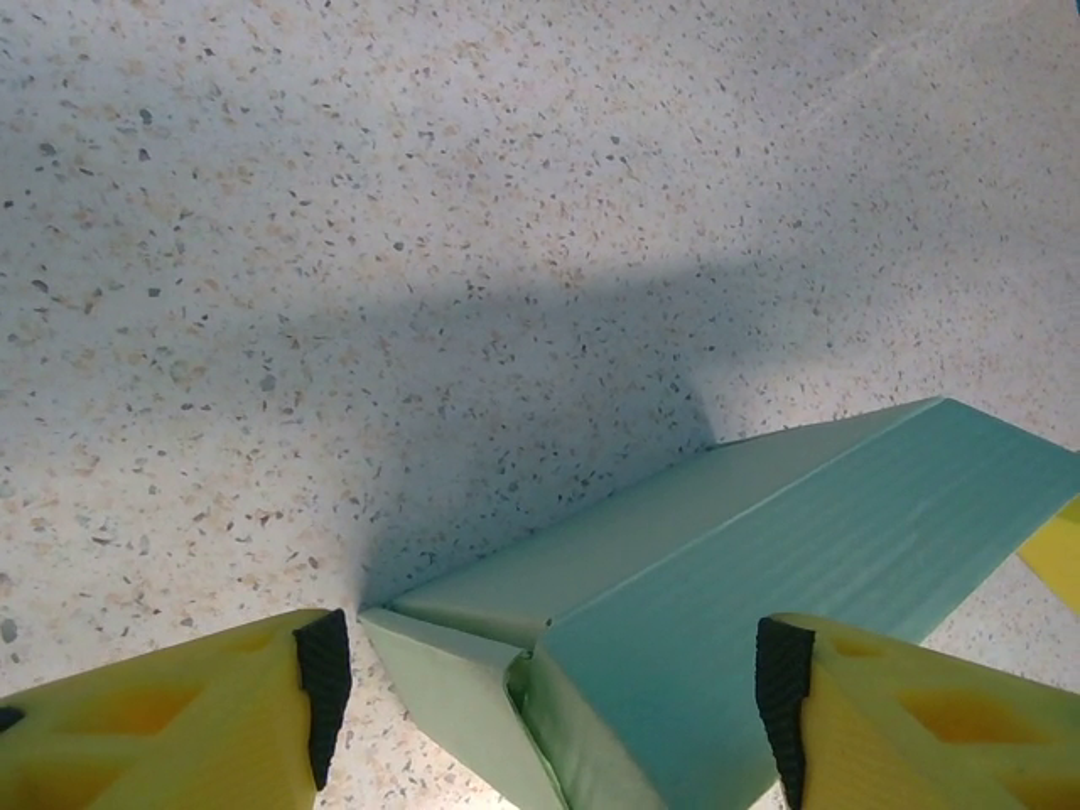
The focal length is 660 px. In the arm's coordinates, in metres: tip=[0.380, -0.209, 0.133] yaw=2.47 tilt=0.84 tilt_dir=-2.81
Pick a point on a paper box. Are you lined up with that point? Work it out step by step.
Paper box: pixel (579, 665)
Where the gripper would land, going straight down: (345, 589)
Gap right in the image ≈ 0.013 m
Gap up in the image ≈ -0.006 m
Image right, in the arm's axes = (cos(yaw), sin(yaw)) = (cos(2.47), sin(2.47)) = (-0.783, 0.622)
Image up, in the arm's axes = (-sin(yaw), cos(yaw)) = (-0.622, -0.783)
Move = gap right × image right + gap up × image up = 0.013 × (-0.783, 0.622) + (-0.006) × (-0.622, -0.783) = (-0.006, 0.013) m
Target = tip + move = (0.380, -0.209) + (-0.006, 0.013) = (0.374, -0.196) m
Distance to move = √((-0.006)² + 0.013²) = 0.014 m
Lined up (within 0.02 m)? 0.014 < 0.02, so yes
